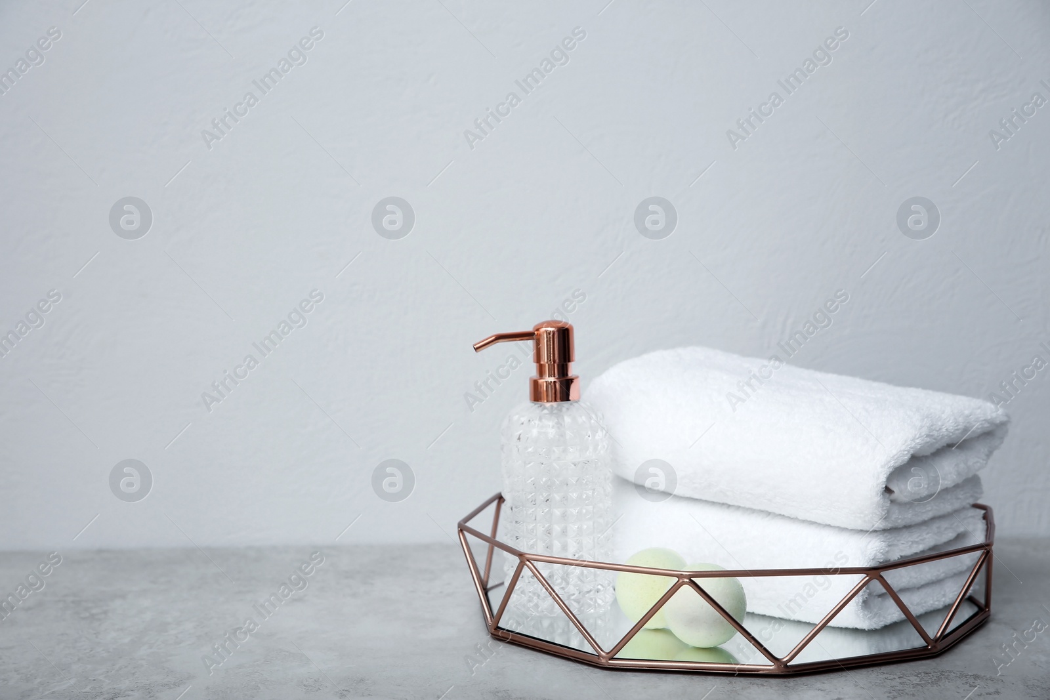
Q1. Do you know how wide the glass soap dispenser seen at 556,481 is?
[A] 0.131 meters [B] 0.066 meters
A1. [B] 0.066 meters

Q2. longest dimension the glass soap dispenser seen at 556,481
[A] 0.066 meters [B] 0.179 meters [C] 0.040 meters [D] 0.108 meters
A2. [B] 0.179 meters

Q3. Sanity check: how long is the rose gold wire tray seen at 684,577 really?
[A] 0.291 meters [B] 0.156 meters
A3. [A] 0.291 meters

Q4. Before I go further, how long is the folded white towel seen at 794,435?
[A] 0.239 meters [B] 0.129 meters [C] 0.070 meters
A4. [A] 0.239 meters

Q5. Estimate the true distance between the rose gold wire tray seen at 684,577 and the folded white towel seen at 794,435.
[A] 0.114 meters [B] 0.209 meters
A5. [A] 0.114 meters

